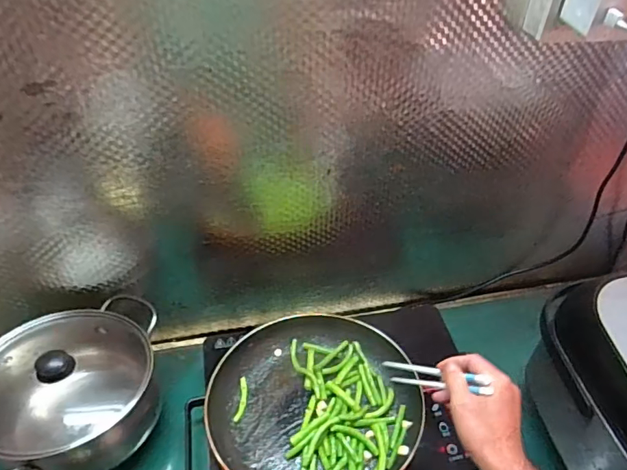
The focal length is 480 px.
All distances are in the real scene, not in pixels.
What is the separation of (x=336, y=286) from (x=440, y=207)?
0.758ft

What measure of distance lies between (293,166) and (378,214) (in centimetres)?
17.0

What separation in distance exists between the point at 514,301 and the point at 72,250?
712 mm

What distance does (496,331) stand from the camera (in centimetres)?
82.2

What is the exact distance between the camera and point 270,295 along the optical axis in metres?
0.855

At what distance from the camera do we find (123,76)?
578 millimetres

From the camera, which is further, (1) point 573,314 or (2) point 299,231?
(2) point 299,231

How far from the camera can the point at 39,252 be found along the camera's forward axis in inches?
27.57

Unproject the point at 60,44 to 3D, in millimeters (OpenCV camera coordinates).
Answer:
(-252, -188, 551)

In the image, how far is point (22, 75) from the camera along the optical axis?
0.564m

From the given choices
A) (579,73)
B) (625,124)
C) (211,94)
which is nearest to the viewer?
(211,94)

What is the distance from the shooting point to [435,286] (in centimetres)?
93.5

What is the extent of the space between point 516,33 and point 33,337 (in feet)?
2.477

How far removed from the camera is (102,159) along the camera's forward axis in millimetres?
631

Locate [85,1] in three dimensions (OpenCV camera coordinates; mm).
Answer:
(-216, -221, 527)

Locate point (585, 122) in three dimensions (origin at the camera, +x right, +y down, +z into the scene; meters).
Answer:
(0.431, -0.174, 0.746)

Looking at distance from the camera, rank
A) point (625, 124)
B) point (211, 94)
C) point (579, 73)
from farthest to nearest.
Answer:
point (625, 124) → point (579, 73) → point (211, 94)

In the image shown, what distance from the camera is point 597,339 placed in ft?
1.837

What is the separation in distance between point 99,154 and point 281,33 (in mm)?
261

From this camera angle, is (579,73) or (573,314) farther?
(579,73)

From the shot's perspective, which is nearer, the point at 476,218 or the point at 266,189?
the point at 266,189

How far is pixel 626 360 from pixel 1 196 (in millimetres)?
776

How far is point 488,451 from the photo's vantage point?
1.420ft
